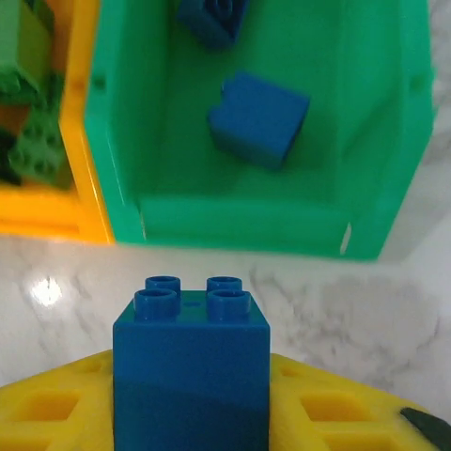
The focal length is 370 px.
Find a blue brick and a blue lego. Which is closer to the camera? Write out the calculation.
Blue brick: pixel (213, 21), depth ≈ 19.1 cm
Blue lego: pixel (191, 349), depth ≈ 7.3 cm
Depths: 7.3 < 19.1
Closer to the camera: blue lego
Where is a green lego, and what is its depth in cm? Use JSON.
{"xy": [5, 46], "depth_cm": 17.5}
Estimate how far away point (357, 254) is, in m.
0.159
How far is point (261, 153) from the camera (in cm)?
18.1
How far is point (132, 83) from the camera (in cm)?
16.0
